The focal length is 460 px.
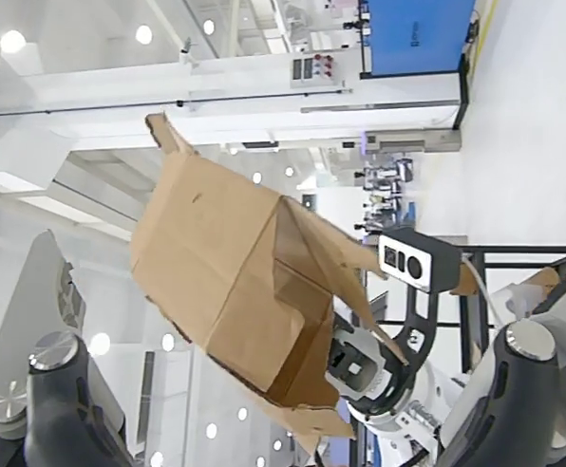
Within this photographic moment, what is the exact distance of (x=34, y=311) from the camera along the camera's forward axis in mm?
101

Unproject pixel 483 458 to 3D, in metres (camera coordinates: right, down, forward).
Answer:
(0.029, 0.033, 0.067)

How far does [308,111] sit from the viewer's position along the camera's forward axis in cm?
440.6

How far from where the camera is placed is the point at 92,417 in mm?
77

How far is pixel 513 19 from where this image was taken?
321.7 centimetres

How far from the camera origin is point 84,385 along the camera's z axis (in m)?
0.08

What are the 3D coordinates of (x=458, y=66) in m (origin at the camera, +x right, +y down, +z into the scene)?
(1.835, -1.801, 4.716)

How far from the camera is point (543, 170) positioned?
8.875 feet

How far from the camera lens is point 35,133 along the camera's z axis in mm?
4025

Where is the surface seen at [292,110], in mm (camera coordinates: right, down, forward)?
(22, -1194, 4377)

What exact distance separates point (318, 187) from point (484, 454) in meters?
6.12

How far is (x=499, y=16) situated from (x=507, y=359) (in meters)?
4.29

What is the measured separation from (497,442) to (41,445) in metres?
0.07

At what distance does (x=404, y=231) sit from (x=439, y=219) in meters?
5.35

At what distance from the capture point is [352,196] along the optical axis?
608.9cm

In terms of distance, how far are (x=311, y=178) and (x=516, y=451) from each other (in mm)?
6180

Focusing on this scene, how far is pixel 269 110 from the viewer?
4.37 meters
